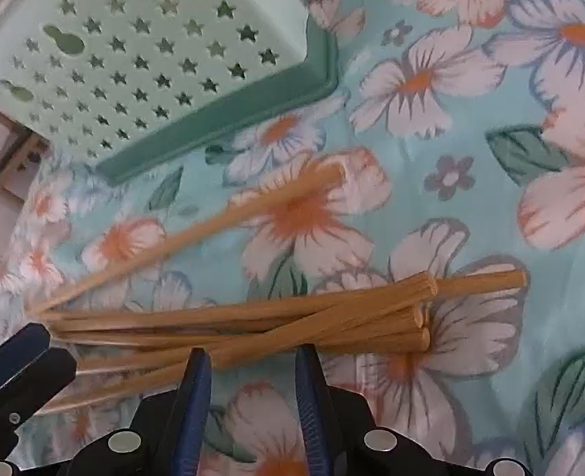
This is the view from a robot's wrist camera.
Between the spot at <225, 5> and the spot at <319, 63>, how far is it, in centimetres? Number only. 5.5
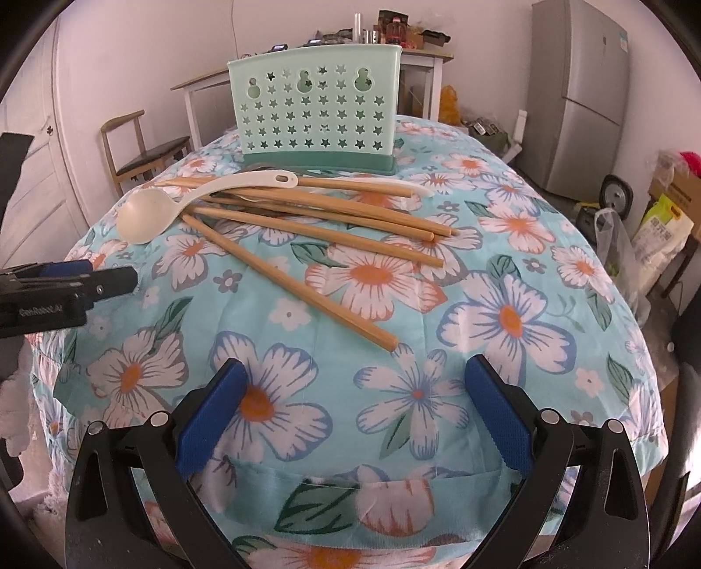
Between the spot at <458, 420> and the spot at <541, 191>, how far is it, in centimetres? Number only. 202.7
